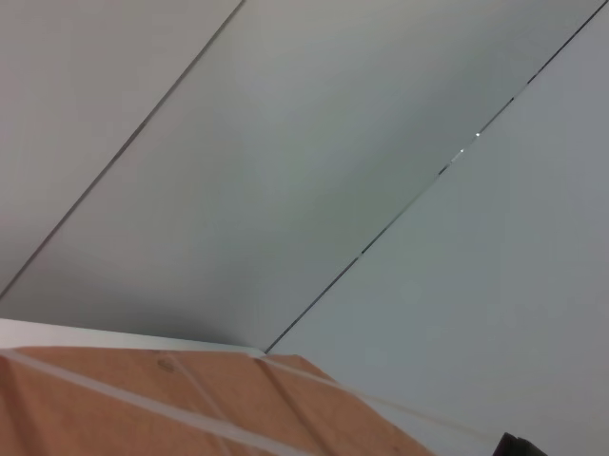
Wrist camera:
Input: Checking: how far is the point at (73,334) from my camera right now?
[a] 499 mm [b] 319 mm
Output: [a] 499 mm
Input: How far away does the point at (492,281) sit from the point where this was shot?
[a] 1530 mm [b] 706 mm
Output: [b] 706 mm
Input: The point at (479,28) or the point at (343,315), which one's closer?
[a] the point at (479,28) [b] the point at (343,315)
Output: [a] the point at (479,28)
Input: how far is the point at (507,61) from the point at (345,322) in real life
[a] 194 mm [b] 1571 mm [c] 782 mm [d] 389 mm
Output: [d] 389 mm
Input: How far is the point at (507,61) from me, looking through this camera?
[a] 236 mm [b] 411 mm [c] 715 mm
Output: [c] 715 mm
Input: Less than 400 mm from the camera: is that where the point at (458,281) is?
[a] Yes [b] No
Output: [b] No
